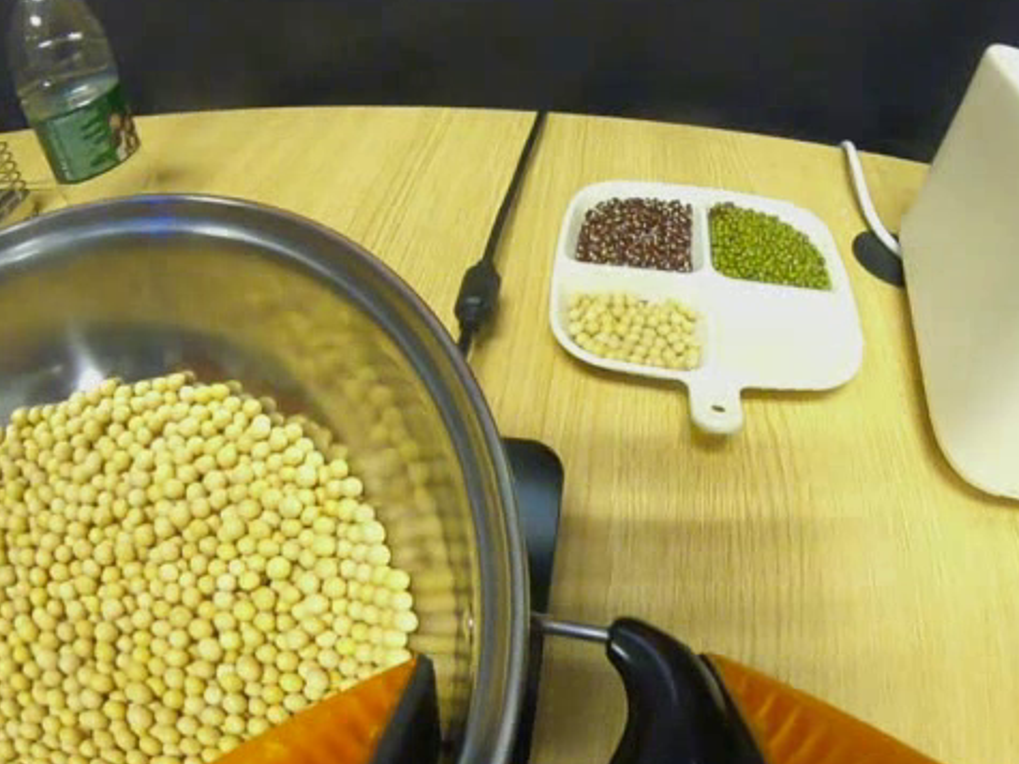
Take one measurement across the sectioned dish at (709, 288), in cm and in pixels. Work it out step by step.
Actual span ≈ 16.0 cm
Opposite edges: (547, 293), (861, 327)
Apparent span = √((861 − 547)² + (327 − 293)²) = 316 px
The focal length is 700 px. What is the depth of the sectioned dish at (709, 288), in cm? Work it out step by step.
Distance from the camera = focal length × actual span / apparent span = 700 × 16.0 / 316 = 35.4 cm
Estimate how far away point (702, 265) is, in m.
0.352
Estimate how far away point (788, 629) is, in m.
0.233
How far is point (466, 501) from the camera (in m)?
0.131
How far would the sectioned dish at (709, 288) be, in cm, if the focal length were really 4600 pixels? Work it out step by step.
Distance from the camera = focal length × actual span / apparent span = 4600 × 16.0 / 316 = 232.9 cm
